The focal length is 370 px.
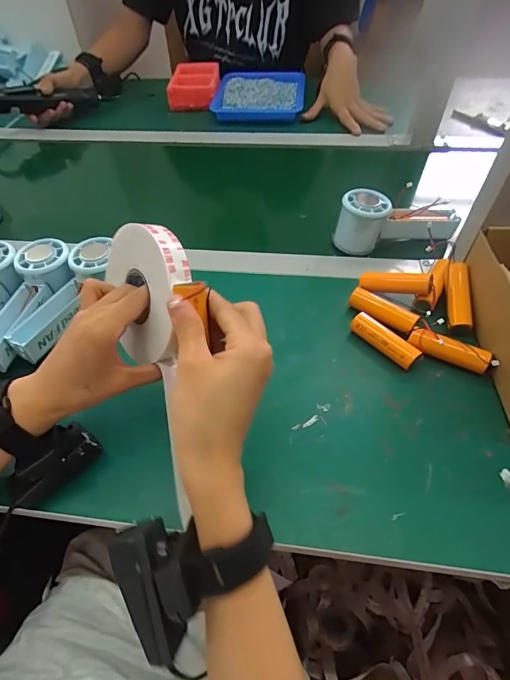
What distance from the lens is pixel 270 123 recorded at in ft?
2.44

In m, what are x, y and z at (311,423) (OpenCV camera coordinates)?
(0.051, 0.077, 0.333)

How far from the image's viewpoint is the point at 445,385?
359 millimetres

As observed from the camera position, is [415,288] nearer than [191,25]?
Yes

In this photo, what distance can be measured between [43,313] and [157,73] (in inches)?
36.32

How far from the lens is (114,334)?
0.26 metres

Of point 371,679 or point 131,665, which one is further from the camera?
point 371,679

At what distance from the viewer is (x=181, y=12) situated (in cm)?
95.3

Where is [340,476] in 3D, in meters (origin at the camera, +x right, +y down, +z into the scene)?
(0.069, 0.113, 0.301)

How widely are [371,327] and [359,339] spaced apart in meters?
0.02

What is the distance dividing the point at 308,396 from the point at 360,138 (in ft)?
1.81

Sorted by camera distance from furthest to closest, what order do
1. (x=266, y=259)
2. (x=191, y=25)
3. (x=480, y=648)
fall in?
(x=191, y=25), (x=480, y=648), (x=266, y=259)

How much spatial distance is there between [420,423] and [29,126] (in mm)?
869

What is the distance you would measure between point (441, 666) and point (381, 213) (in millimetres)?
691

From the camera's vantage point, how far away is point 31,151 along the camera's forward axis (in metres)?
0.76

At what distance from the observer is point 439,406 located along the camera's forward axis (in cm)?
34.3

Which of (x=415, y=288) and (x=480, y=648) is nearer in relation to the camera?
(x=415, y=288)

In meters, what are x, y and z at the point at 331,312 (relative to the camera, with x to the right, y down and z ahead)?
(0.084, -0.028, 0.423)

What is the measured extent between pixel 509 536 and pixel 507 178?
1.015ft

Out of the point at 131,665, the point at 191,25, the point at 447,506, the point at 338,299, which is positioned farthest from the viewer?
the point at 191,25

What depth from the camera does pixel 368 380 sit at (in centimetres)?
36.1

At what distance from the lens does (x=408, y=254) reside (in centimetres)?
47.7

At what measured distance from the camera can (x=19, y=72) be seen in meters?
0.85
